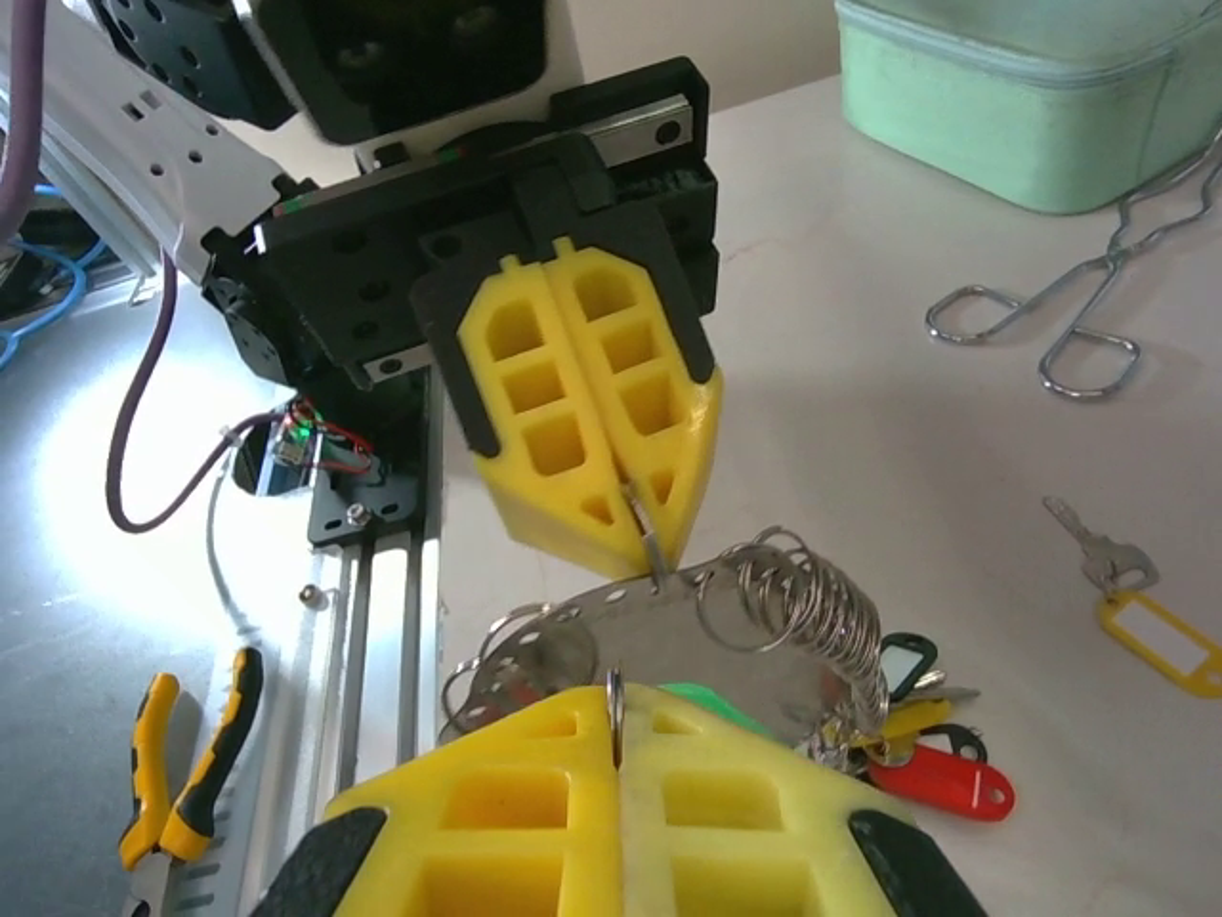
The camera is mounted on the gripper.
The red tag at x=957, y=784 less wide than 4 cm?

yes

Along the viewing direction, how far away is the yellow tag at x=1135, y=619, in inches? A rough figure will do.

11 in, roughly.

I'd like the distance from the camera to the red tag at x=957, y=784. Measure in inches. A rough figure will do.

10 in.

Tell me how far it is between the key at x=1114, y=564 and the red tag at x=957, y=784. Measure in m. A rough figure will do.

~0.12 m

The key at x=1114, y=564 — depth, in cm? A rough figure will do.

The camera is 31 cm from the key at x=1114, y=564.

